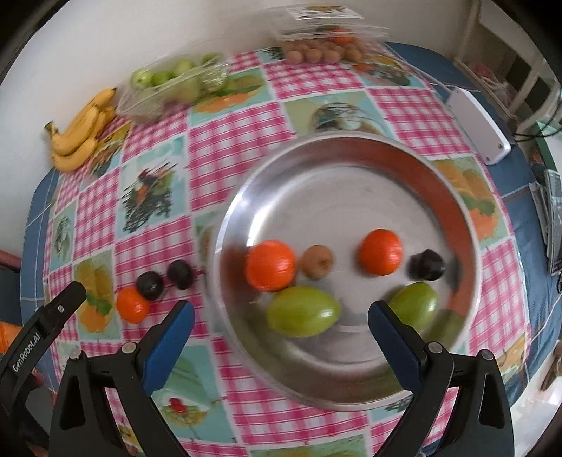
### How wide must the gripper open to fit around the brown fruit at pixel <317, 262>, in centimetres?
2.8 cm

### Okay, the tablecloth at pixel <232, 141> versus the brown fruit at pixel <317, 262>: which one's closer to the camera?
the brown fruit

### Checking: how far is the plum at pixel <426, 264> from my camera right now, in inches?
6.0 in

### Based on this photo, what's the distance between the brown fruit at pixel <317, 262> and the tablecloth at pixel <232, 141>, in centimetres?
17.1 cm

